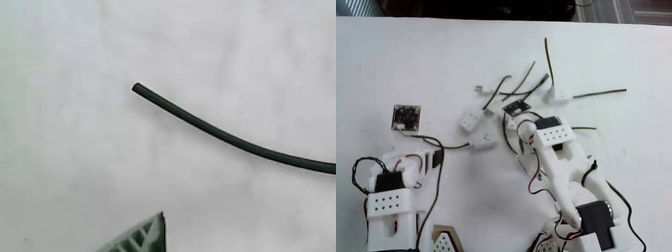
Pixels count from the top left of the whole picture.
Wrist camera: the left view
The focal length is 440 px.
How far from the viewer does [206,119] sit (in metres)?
0.171

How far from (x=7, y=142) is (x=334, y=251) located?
13.4 centimetres

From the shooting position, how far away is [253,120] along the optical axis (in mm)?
168

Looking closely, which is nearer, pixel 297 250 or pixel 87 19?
pixel 297 250

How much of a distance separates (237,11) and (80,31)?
0.213 ft

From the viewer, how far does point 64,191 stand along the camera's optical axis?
0.175 metres

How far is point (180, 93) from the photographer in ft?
0.573

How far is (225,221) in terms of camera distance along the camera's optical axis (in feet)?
0.532

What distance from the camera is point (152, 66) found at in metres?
0.179

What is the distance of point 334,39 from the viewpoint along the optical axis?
6.62 inches

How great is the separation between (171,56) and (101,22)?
0.109 feet

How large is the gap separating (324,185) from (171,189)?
0.057 m

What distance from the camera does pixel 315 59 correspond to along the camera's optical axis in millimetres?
168

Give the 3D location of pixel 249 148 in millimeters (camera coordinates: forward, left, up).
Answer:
(163, -30, -9)

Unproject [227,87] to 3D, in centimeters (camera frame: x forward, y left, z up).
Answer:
(17.2, -2.3, 1.5)

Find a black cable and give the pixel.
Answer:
[270,154]
